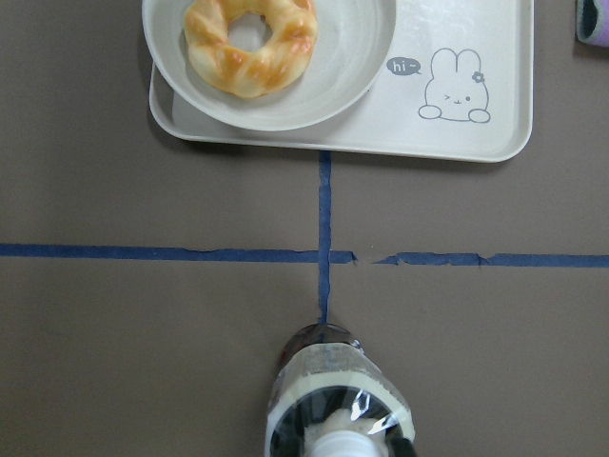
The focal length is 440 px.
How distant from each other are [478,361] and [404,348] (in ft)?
0.195

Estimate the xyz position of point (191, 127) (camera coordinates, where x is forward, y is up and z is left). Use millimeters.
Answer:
(359, 82, 93)

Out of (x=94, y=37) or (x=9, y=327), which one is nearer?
(x=9, y=327)

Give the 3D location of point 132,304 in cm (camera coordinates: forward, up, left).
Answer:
(34.9, -6.1, 13.7)

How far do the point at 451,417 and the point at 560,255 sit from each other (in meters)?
0.159

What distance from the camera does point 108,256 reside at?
35.2 centimetres

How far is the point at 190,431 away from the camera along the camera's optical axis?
1.116ft

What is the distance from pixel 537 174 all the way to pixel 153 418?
14.42 inches

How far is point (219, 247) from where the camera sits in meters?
0.355

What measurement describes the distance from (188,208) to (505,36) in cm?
30.6

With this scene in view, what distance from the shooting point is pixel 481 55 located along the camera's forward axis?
37.5 cm

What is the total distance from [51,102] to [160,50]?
0.104 metres

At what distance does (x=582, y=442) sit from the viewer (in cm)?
34.7

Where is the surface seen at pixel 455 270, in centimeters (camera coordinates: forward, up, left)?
(35.7, -3.6, -12.1)

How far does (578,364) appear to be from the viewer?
353 mm

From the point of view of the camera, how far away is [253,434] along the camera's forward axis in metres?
0.341

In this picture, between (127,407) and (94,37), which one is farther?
(94,37)

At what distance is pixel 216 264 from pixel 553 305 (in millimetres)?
275

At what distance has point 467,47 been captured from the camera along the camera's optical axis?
376 millimetres

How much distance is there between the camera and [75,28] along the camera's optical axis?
370 millimetres
